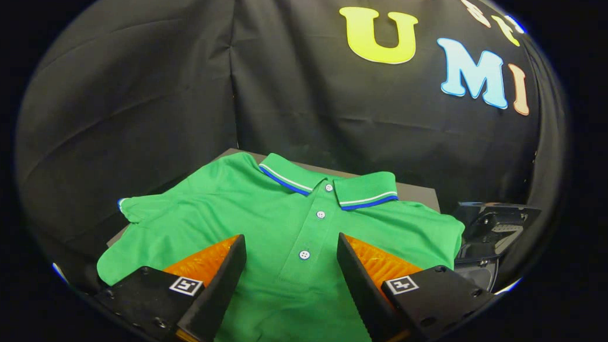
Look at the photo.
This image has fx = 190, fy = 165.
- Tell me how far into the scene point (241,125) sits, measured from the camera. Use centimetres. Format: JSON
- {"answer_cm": 81.8}
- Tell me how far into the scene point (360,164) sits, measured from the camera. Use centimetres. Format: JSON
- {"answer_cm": 87.7}
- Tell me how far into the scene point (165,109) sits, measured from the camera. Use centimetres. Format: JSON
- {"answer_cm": 48.8}
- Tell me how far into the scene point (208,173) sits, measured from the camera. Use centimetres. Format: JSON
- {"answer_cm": 29.2}
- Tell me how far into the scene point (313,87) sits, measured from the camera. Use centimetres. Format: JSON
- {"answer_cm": 73.1}
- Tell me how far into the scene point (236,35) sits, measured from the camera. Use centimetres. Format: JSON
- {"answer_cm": 56.2}
